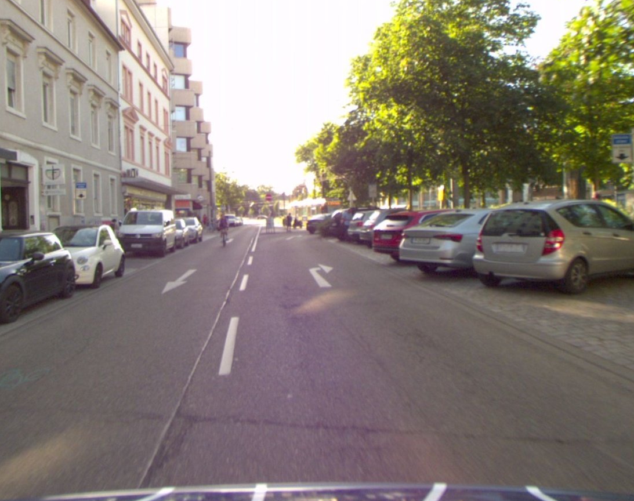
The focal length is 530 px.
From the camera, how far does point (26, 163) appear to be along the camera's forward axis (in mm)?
17641

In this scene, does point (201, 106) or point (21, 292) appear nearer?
point (21, 292)

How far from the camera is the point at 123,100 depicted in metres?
30.7

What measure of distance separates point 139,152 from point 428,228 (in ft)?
90.0

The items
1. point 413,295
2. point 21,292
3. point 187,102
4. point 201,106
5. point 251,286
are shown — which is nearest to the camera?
point 21,292

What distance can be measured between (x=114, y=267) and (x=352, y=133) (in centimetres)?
1931

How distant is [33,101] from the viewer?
18.3m

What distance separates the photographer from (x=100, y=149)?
26038mm

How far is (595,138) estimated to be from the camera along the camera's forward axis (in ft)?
76.0

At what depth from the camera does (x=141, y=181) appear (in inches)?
1199

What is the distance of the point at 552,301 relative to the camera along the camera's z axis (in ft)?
31.7

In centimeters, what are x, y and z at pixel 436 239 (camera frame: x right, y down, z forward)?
(240, -26, 1136)

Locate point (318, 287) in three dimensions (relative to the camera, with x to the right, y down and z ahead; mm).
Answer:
(-49, 839, 12344)

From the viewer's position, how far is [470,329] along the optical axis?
7.90 m

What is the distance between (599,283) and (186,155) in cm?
5918

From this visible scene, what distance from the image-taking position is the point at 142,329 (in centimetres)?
811

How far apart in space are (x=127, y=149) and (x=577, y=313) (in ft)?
97.3

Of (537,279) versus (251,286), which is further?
(251,286)

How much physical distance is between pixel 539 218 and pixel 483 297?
1.83 meters

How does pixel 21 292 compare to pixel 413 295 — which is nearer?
pixel 21 292

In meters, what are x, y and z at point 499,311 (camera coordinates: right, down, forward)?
(2.88, 0.97, 9.02)

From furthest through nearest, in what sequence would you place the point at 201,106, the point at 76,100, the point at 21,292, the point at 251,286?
the point at 201,106
the point at 76,100
the point at 251,286
the point at 21,292

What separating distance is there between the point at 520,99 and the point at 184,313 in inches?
572
